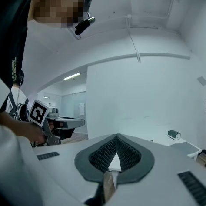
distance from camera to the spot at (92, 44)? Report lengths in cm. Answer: approximately 139.0 cm
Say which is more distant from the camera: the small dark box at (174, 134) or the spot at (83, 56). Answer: the spot at (83, 56)
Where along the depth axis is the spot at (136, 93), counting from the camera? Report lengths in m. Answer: approximately 0.919 m
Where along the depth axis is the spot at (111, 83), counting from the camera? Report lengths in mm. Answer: approximately 1103 mm
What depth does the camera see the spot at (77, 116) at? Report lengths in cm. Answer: approximately 382.4 cm
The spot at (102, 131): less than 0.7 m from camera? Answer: no
